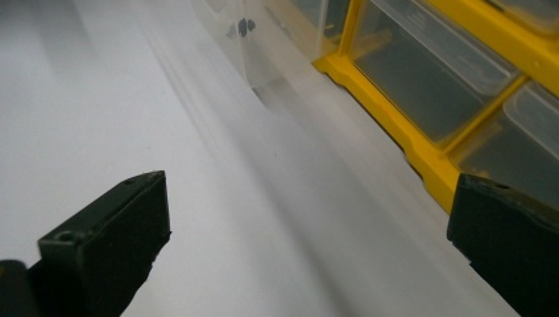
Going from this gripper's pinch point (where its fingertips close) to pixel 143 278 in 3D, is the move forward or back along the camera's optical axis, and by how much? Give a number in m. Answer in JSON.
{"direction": "back", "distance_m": 0.037}

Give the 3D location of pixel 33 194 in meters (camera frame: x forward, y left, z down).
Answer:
(0.216, 0.187, 0.028)

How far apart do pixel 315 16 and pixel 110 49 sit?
217 mm

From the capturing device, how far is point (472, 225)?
0.08 metres

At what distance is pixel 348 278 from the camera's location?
19.2 cm

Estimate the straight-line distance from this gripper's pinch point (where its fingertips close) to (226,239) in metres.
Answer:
0.11

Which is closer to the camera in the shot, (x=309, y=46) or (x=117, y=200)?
(x=117, y=200)

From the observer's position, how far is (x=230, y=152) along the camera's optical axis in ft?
0.78

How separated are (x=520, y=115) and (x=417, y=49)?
0.08m

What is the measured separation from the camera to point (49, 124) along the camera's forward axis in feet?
0.81

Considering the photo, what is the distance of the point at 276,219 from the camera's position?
0.21 metres

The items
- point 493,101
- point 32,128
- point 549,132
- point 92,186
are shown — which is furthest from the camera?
point 32,128

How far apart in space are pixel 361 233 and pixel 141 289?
0.15 meters

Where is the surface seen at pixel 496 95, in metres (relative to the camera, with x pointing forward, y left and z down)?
(0.152, -0.116, -0.033)

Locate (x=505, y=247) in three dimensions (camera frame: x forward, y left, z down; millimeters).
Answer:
(71, -57, 22)

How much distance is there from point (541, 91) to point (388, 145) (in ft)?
0.38

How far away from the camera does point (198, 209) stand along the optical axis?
213mm

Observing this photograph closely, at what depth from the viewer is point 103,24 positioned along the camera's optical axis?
0.31 m

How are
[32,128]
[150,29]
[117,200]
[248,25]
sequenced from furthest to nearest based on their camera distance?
[150,29]
[32,128]
[248,25]
[117,200]

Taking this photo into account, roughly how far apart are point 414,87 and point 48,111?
30.8 cm

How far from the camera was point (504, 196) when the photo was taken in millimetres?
72

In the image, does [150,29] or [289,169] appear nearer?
[289,169]

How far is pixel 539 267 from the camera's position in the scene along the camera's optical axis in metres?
0.06

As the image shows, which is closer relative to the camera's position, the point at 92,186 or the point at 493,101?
the point at 493,101

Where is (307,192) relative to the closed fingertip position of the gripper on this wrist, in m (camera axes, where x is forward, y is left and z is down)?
(0.108, -0.013, 0.019)

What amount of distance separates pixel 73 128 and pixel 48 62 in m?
0.09

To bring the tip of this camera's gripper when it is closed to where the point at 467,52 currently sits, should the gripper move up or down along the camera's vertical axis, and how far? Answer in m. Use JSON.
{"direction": "up", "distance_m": 0.062}
